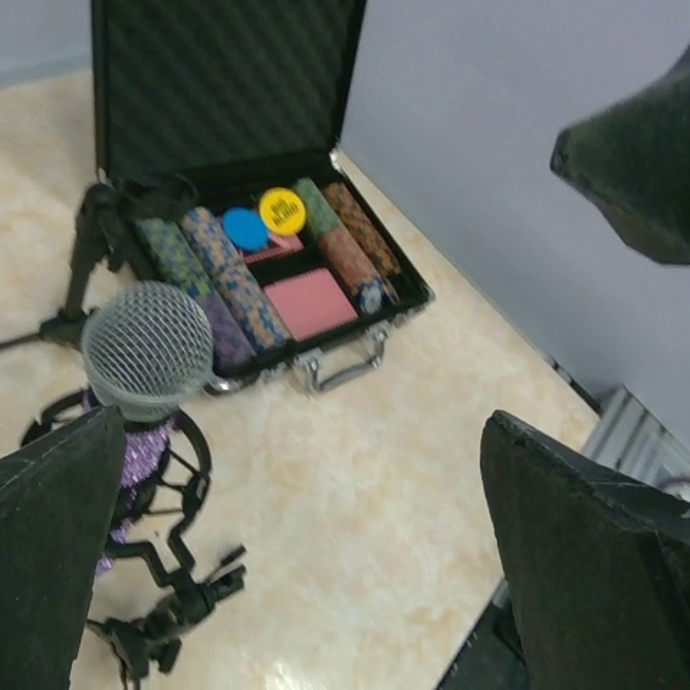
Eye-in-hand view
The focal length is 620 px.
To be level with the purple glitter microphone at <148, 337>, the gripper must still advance 7 centimetres.
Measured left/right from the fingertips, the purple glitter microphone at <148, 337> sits 6 centimetres to the left.
